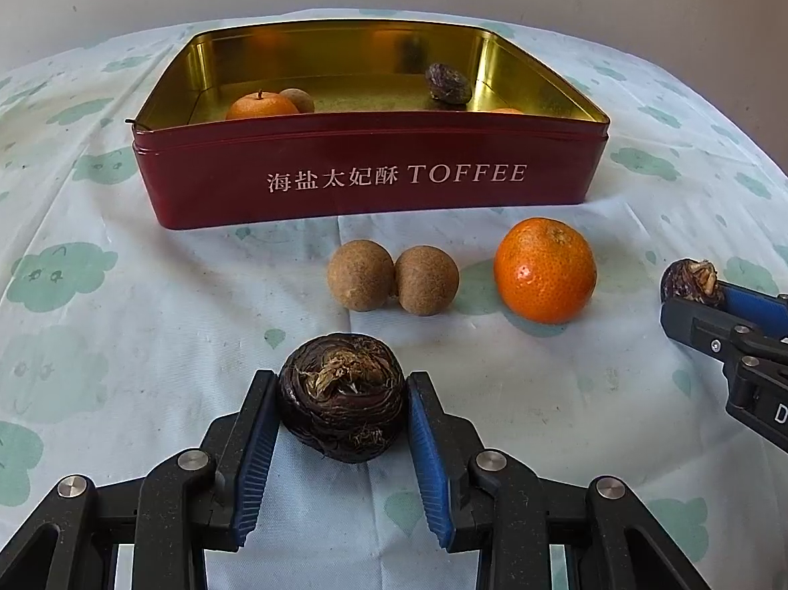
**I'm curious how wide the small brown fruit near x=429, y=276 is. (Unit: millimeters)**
23 mm.

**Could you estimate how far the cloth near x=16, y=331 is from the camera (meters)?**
0.141 m.

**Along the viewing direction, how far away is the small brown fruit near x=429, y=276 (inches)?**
5.5 in.

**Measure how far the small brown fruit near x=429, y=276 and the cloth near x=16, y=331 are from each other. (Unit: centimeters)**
17.7 cm.

